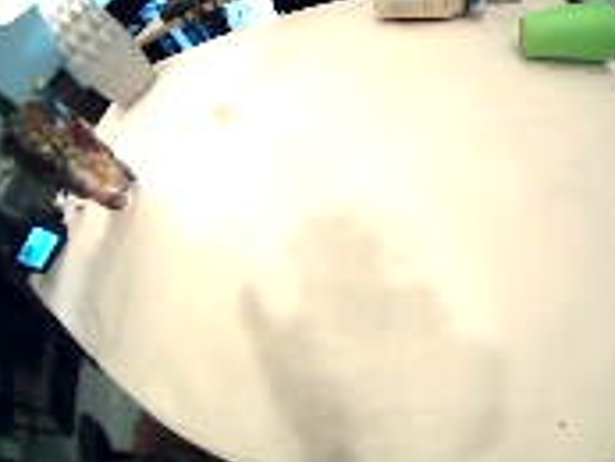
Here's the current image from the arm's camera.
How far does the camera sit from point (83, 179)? Approximately 30.3 cm.
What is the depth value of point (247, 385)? Approximately 25.6 cm.
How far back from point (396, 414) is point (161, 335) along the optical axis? Approximately 9.4 cm.
